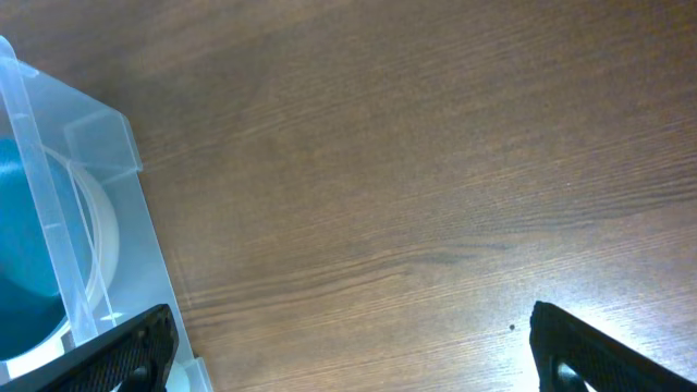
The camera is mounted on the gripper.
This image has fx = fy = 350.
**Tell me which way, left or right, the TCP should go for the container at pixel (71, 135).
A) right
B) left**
B

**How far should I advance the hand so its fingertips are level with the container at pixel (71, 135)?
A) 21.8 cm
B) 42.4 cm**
A

